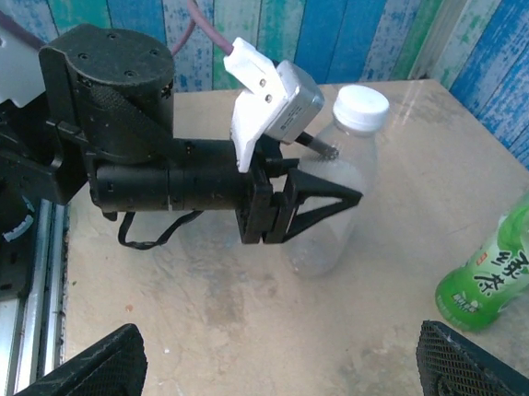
Ranked by vertical place in the image, with rank 1 nearest the top edge, which of the white cap seen at (360, 108) or the green bottle seen at (528, 248) has the lower-numbered rank?
A. the white cap B. the green bottle
A.

Which way must the camera pan, left or right, for the green bottle seen at (528, 248) to arrive at the middle of the frame?
A. right B. left
A.

If a banner gradually covered the image from the bottom up, which of the white cap seen at (360, 108) or the green bottle seen at (528, 248) would be hidden first?
A. the white cap B. the green bottle
B.

If you guide a person facing the camera toward the green bottle seen at (528, 248) by clock directions, with 12 straight ahead, is it closer to 9 o'clock or 3 o'clock?
A. 3 o'clock B. 9 o'clock
B.

